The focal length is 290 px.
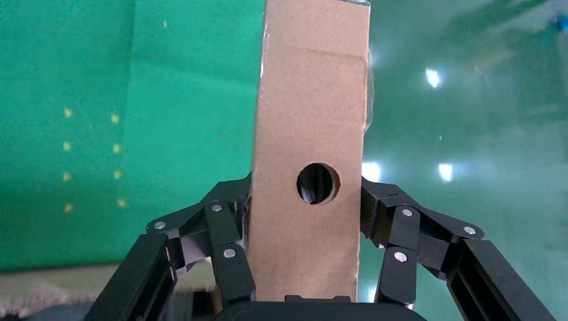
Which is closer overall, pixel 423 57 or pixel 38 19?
pixel 38 19

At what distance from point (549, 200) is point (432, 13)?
0.765m

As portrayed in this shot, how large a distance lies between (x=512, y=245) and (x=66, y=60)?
48.82 inches

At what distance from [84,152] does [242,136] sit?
282mm

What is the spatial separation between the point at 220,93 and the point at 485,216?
84.3cm

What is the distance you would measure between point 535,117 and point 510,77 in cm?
17.9

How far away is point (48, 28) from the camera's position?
49.8 centimetres

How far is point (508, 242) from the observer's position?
0.896m

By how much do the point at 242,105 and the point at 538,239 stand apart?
1.058m

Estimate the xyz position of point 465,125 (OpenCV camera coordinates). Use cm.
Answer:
(55.4, -11.9, 89.4)

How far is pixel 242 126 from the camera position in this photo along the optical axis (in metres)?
0.616

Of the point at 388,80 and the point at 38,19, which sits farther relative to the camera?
the point at 388,80

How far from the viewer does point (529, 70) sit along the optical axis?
1.081 meters

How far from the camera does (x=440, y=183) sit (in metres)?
0.819

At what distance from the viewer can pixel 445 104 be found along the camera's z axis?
87.3cm

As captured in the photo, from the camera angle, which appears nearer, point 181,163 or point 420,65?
point 181,163

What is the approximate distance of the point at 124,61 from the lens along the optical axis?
54.0 centimetres

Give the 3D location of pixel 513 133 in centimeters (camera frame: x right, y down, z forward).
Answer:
(77.3, -10.3, 98.3)

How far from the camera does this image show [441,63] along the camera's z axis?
892 millimetres

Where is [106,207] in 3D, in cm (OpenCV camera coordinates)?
(-30.9, 7.6, 49.9)

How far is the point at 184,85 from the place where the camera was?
1.898 ft
